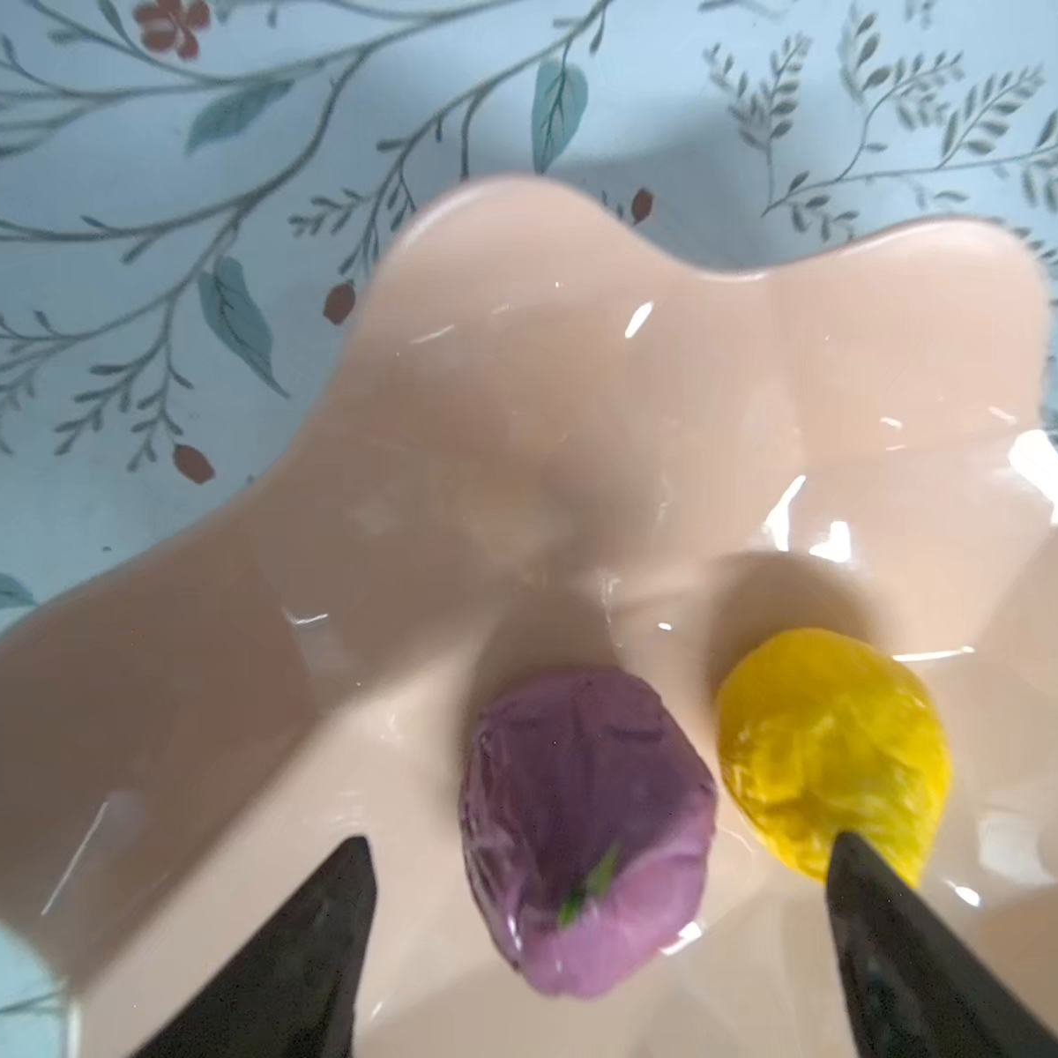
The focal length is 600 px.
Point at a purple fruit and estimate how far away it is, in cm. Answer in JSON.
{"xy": [588, 791], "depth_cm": 11.0}
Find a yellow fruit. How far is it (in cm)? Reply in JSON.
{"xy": [835, 751], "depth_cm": 12.5}
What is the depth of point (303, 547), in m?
0.104
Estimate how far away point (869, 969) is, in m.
0.080
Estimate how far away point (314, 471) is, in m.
0.100
